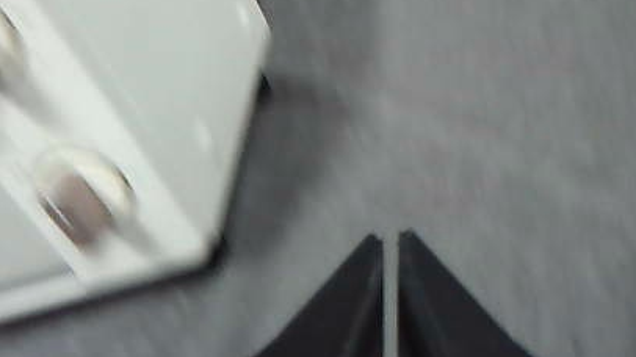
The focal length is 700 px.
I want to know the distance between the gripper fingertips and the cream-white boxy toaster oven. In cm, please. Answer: 18.8
